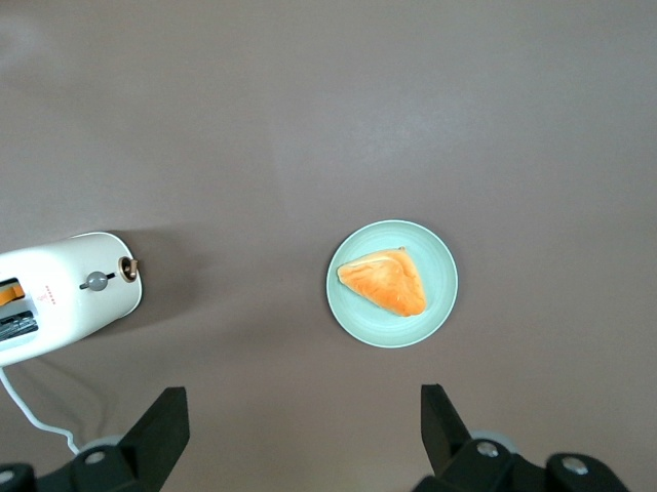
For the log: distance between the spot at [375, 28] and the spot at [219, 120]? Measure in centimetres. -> 26.5 centimetres
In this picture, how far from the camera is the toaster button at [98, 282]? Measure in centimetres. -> 47.3 centimetres
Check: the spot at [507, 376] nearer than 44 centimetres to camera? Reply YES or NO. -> NO
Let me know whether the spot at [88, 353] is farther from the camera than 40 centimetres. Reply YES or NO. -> YES
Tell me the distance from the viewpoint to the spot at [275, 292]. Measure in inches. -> 24.5 inches
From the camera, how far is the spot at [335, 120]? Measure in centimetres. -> 58.9 centimetres
